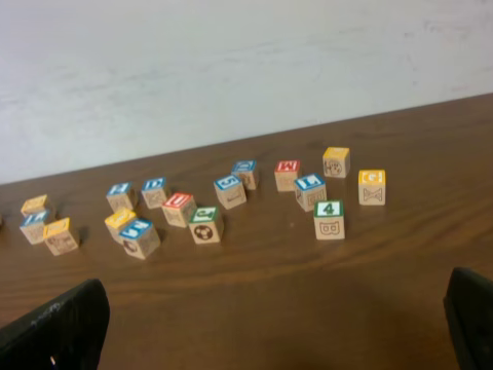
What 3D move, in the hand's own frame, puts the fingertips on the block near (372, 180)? right by 4.5 inches, down by 3.3 inches, forward by 10.9 inches
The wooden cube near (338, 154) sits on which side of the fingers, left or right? right
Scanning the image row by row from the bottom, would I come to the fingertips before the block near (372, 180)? yes
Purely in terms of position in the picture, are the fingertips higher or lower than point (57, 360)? higher
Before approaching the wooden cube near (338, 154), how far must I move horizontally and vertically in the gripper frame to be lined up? right by 3.5 inches, down by 3.1 inches
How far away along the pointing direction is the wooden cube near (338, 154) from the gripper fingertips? 13.8 inches
